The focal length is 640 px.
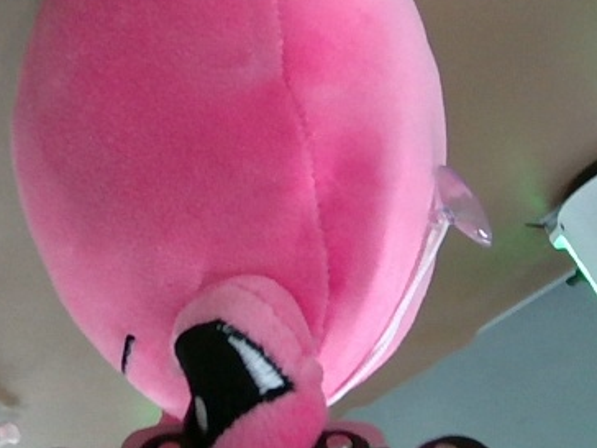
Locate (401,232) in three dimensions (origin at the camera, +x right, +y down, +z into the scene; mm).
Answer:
(28, 2, 174)

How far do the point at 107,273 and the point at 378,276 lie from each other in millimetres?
69

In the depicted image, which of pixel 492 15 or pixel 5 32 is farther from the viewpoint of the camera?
pixel 492 15

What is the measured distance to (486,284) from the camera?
74.6 centimetres

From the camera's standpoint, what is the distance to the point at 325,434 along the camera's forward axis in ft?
0.410

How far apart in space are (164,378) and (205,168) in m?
0.053

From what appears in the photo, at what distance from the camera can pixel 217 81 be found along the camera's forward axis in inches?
6.34

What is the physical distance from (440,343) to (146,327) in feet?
2.623

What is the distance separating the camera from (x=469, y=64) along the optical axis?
38.0 cm

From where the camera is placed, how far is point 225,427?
12.8cm

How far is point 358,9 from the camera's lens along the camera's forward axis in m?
0.175

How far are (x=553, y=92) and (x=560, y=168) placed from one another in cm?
12.3

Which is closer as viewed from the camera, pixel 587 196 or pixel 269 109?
pixel 269 109

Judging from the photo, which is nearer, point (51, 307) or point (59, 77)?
point (59, 77)

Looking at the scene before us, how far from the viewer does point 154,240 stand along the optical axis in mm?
158

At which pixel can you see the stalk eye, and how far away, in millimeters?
(263, 422), 124 millimeters

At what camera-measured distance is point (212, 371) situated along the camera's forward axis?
0.132 meters

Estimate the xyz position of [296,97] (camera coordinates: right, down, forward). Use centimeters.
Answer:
(-0.1, -3.2, 16.0)
